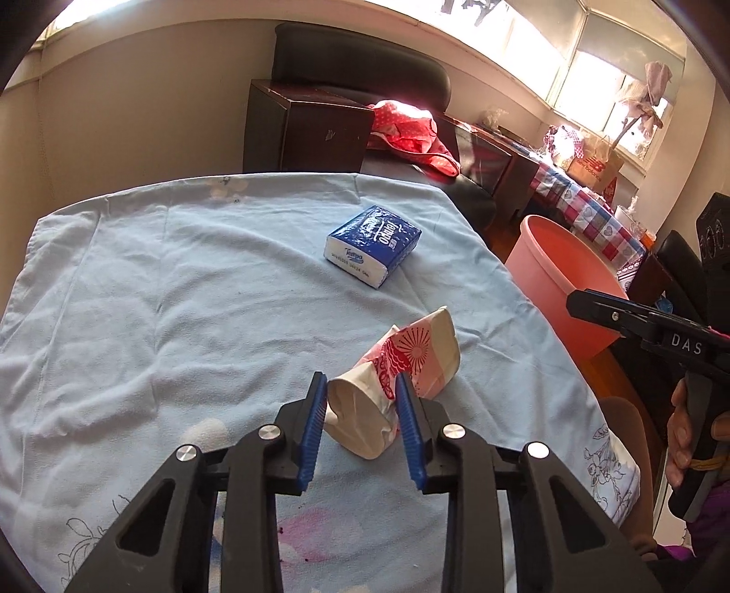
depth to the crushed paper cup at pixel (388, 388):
122 millimeters
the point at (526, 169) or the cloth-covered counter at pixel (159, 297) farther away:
the point at (526, 169)
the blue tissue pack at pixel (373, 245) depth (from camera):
207 millimeters
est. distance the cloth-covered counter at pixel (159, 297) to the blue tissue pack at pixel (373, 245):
162 millimeters
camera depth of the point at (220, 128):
861 millimeters
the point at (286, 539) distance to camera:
94 millimeters
